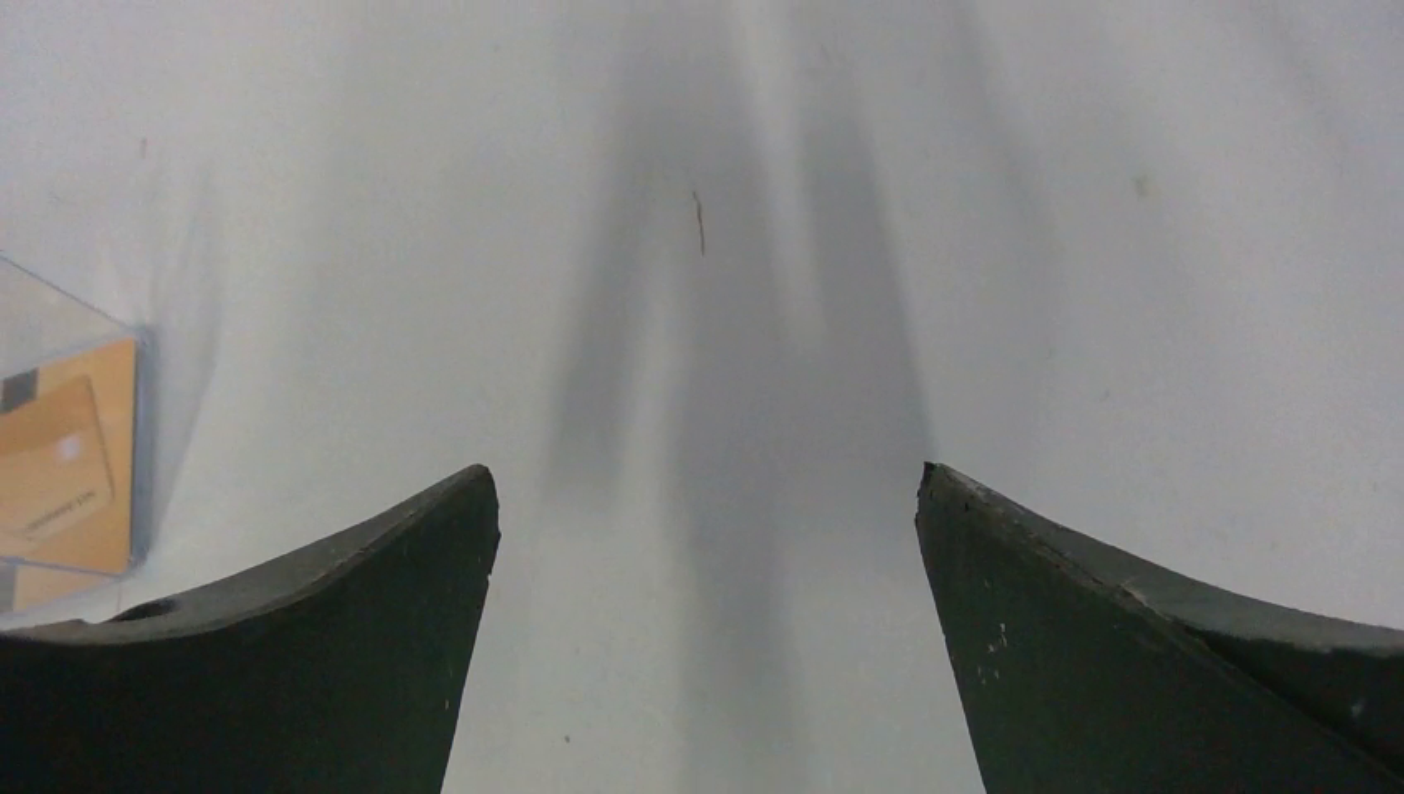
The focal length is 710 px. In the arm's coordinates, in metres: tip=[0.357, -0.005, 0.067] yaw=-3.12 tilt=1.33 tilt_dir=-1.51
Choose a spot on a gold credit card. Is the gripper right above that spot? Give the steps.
Gold credit card: pixel (55, 478)
Spot straight below the gripper: (734, 545)
Offset right in the image ≈ -0.222 m
Offset up in the image ≈ 0.028 m
Image right, in the arm's axes = (cos(yaw), sin(yaw)) = (cos(-3.12), sin(-3.12)) = (-1.000, -0.022)
Image up, in the arm's axes = (-sin(yaw), cos(yaw)) = (0.022, -1.000)
Move = offset right × image right + offset up × image up = -0.222 × (-1.000, -0.022) + 0.028 × (0.022, -1.000) = (0.223, -0.023) m
New position = tip + move = (0.357, -0.005) + (0.223, -0.023) = (0.580, -0.028) m
Distance to move = √(0.223² + (-0.023)²) = 0.224 m
Lined up (within 0.02 m)? 0.224 ≥ 0.02, so no
